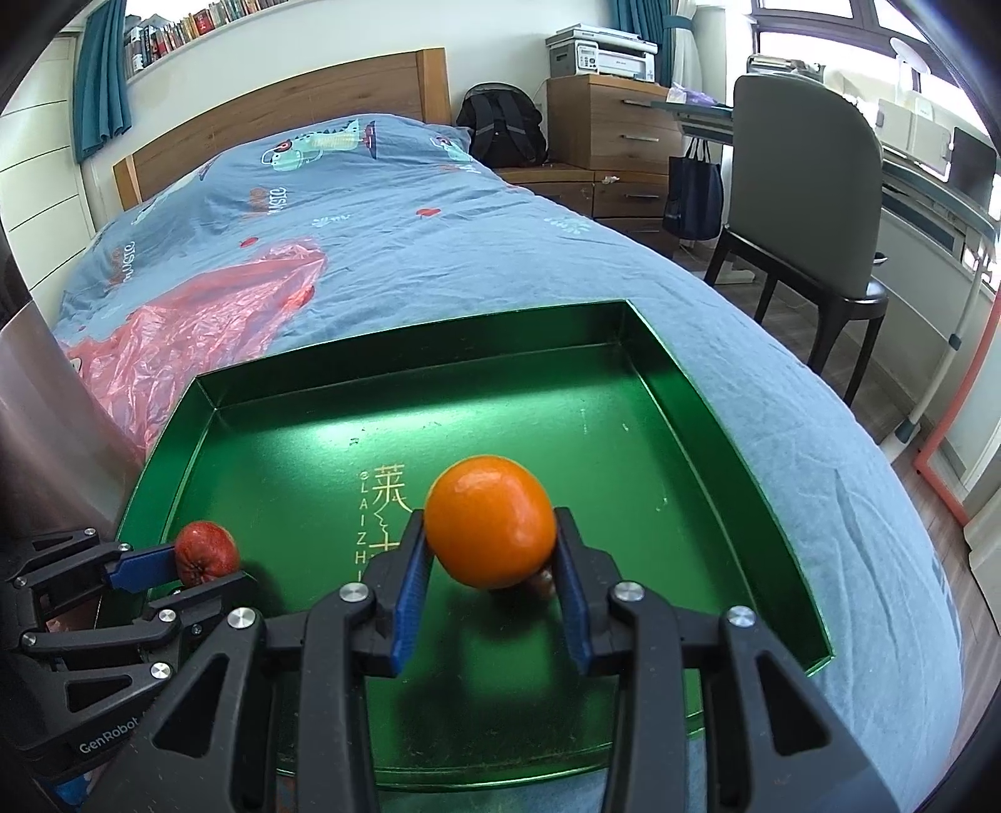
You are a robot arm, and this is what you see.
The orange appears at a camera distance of 4 inches.
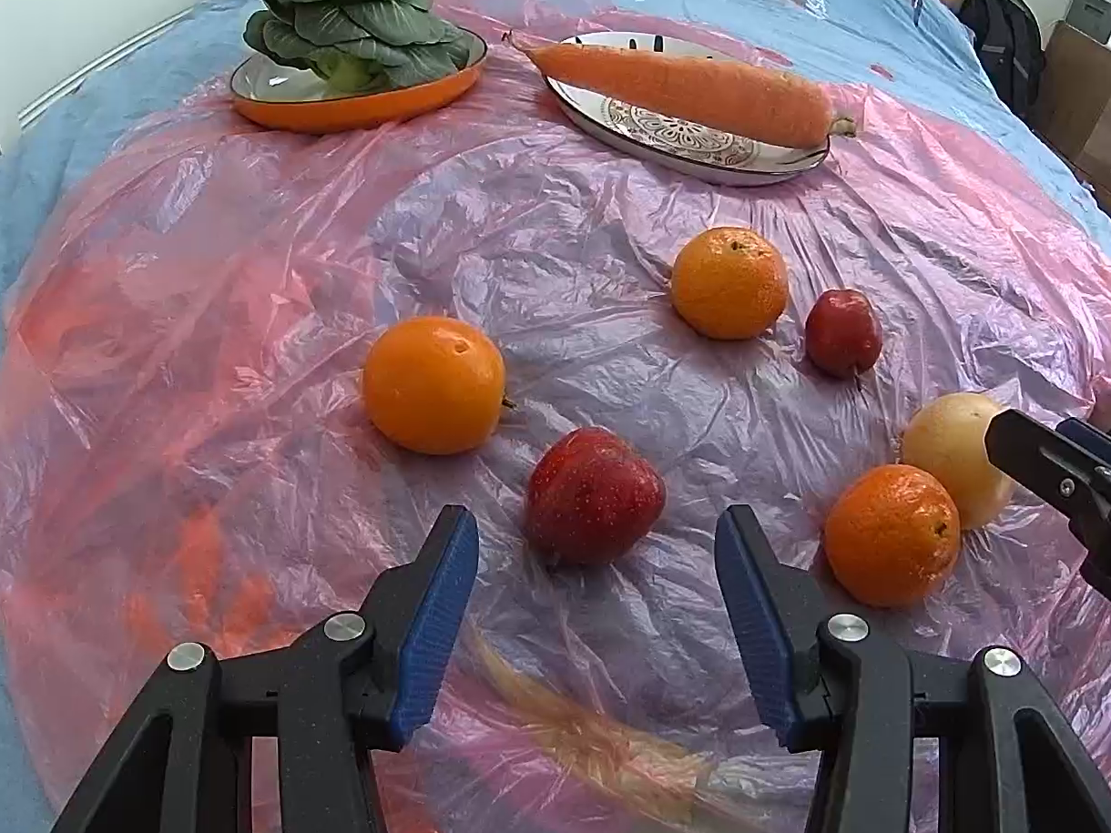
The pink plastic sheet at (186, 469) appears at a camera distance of 5 inches.
